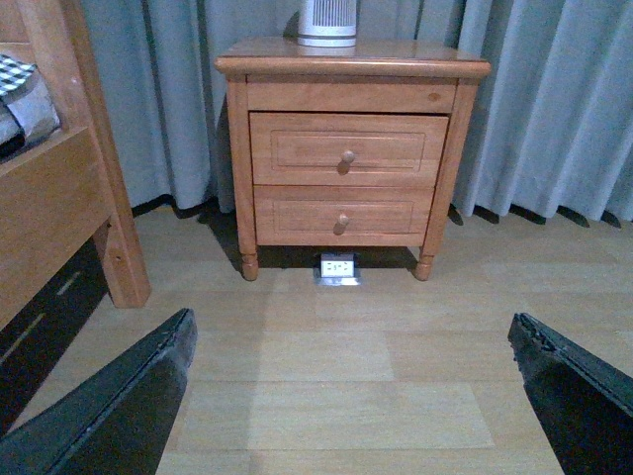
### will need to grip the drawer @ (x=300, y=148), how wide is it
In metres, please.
0.138 m.

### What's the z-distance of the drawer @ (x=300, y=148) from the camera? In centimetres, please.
76.2 cm.

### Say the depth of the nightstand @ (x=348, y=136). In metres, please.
0.753 m.

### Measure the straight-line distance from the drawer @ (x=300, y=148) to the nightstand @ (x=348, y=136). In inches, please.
3.8 in.

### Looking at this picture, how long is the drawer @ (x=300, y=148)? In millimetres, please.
371 mm.

